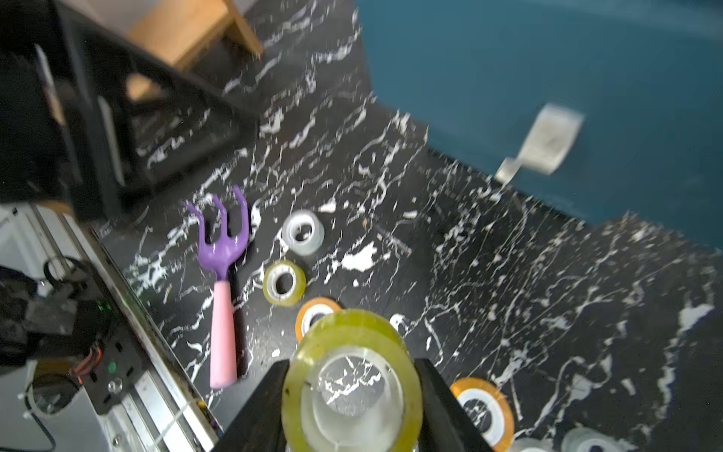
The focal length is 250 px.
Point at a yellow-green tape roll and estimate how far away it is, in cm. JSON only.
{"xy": [352, 332], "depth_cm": 7.9}
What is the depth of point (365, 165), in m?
0.326
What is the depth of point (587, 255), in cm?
24.2
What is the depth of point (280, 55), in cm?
42.7
